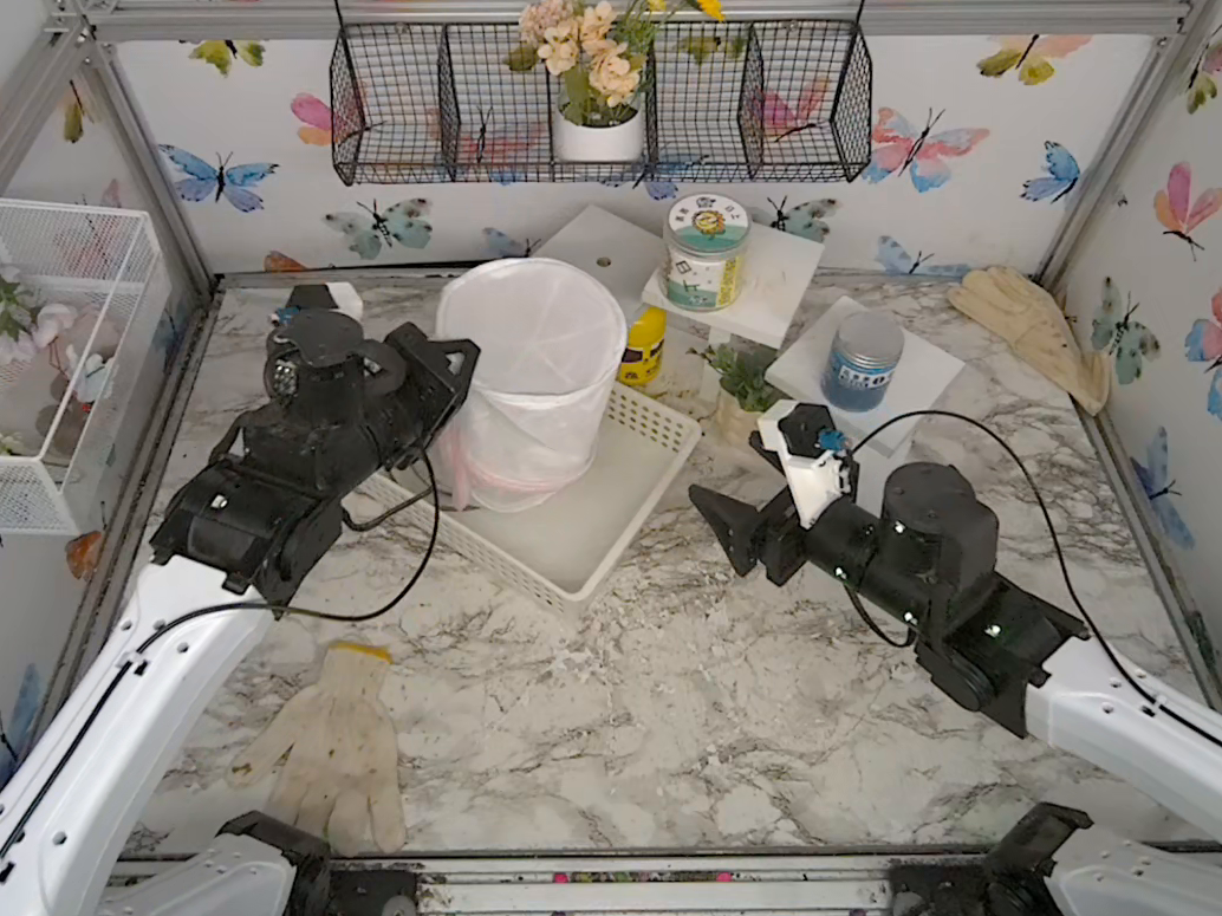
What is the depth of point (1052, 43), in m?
1.012
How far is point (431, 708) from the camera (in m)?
0.873
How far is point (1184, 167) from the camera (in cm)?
100.3
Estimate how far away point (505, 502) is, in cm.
98.4
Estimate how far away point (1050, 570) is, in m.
0.965
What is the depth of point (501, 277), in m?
0.778
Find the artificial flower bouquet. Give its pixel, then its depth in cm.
(597, 56), 82.4 cm
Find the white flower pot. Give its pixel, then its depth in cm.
(623, 141), 92.9 cm
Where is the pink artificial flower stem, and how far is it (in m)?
(13, 320), 0.762 m
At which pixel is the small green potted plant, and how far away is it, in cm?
(742, 370), 100.7 cm
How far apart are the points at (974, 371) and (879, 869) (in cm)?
61.0
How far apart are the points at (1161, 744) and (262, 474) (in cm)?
54.0
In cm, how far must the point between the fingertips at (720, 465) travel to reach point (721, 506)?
7.1
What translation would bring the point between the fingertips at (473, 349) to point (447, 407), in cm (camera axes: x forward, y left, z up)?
-9.4, 0.7, -4.3
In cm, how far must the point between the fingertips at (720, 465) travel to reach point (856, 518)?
13.0
